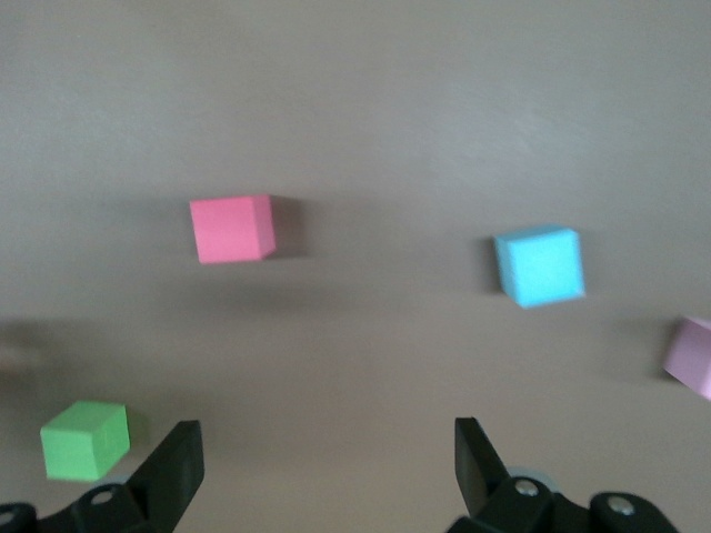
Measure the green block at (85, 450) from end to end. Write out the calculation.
True size ~ 8.8 cm
Edge pixels: (85, 402), (85, 480)
Size in pixels = 480 - 402 = 78 px
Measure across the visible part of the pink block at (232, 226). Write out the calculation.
True size ~ 5.8 cm
Edge pixels: (230, 198), (235, 261)
Size in pixels = sqrt((235 - 230)**2 + (261 - 198)**2) = 63 px
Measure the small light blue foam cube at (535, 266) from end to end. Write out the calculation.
True size ~ 7.3 cm
Edge pixels: (501, 272), (580, 259)
Size in pixels = sqrt((580 - 501)**2 + (272 - 259)**2) = 80 px
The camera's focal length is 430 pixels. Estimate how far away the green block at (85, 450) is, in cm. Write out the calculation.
Depth = focal length * true size / size in pixels = 430 * 8.8 / 78 = 48.5 cm
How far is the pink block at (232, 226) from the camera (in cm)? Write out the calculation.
Depth = focal length * true size / size in pixels = 430 * 5.8 / 63 = 39.6 cm
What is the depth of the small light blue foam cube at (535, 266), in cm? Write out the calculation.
Depth = focal length * true size / size in pixels = 430 * 7.3 / 80 = 39.2 cm
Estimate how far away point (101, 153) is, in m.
0.454
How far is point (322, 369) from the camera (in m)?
0.489
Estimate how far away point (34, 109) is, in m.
0.449
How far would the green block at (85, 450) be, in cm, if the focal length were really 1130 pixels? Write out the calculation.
Depth = focal length * true size / size in pixels = 1130 * 8.8 / 78 = 127.5 cm
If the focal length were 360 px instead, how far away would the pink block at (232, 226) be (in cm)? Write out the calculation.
Depth = focal length * true size / size in pixels = 360 * 5.8 / 63 = 33.1 cm
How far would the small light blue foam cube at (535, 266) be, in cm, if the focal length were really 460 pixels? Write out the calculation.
Depth = focal length * true size / size in pixels = 460 * 7.3 / 80 = 42.0 cm
